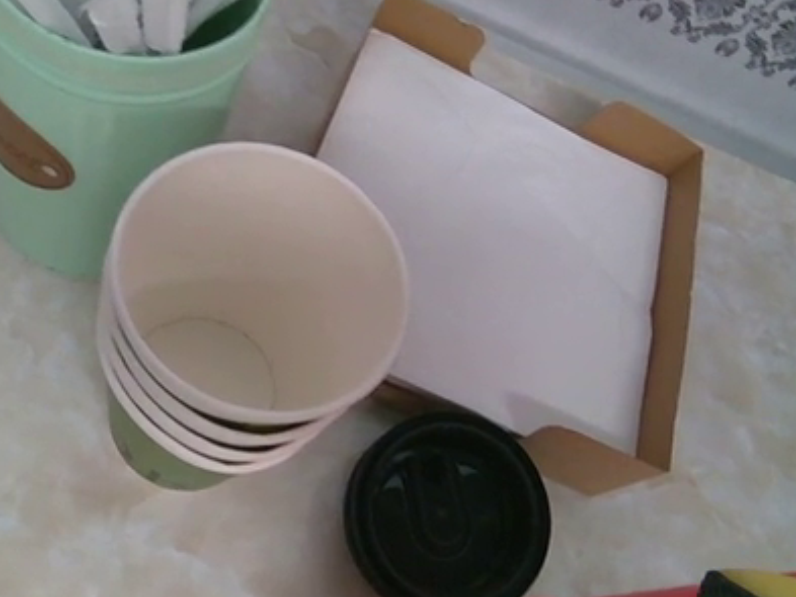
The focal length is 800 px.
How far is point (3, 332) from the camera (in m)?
0.357
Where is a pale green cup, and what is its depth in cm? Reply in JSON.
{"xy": [75, 126], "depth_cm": 27.5}
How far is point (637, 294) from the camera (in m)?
0.433
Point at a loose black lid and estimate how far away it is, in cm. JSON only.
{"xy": [448, 517], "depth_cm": 36.0}
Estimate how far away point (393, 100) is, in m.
0.440
